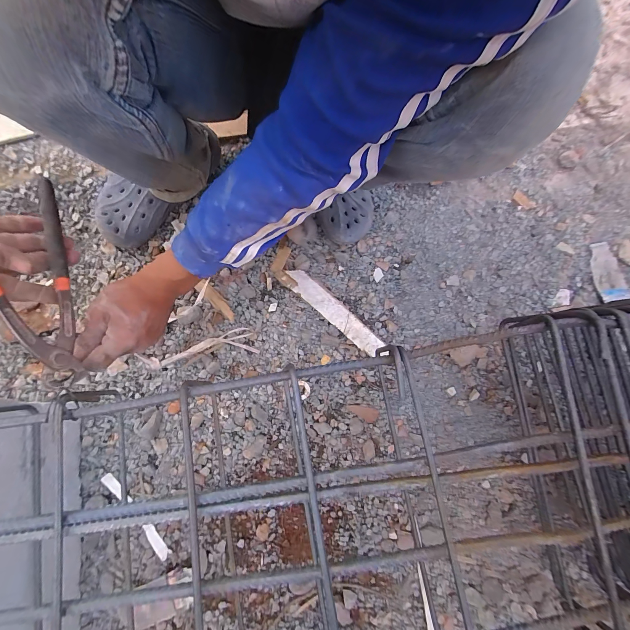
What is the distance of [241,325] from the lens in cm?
52.6

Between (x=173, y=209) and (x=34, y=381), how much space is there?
0.38m

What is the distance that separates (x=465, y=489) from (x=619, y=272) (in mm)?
471

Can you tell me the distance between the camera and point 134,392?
495 millimetres

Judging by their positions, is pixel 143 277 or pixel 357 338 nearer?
pixel 143 277

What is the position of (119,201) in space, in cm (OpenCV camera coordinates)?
(-33.5, -19.5, 50.2)

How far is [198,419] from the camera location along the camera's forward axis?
0.49 metres

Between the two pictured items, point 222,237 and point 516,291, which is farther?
point 516,291

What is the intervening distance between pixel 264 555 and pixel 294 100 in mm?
585

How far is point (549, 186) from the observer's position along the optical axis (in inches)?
22.69

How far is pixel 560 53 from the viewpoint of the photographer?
0.603 ft

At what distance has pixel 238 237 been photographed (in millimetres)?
308

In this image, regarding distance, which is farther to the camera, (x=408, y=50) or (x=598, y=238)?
(x=598, y=238)

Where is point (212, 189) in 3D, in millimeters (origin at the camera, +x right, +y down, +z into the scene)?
(-108, -133, 310)

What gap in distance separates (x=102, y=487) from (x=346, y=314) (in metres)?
0.48

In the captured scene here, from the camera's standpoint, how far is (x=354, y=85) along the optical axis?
0.20m

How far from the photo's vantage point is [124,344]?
1.052ft

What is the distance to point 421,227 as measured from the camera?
56.5cm

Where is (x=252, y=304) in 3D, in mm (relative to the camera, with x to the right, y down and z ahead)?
(-114, -20, 533)

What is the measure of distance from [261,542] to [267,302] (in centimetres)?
38.1

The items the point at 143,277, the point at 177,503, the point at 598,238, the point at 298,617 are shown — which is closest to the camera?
the point at 177,503

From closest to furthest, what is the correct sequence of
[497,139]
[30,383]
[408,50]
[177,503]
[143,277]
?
[408,50] < [497,139] < [177,503] < [143,277] < [30,383]

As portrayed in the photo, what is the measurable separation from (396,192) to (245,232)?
1.257 ft
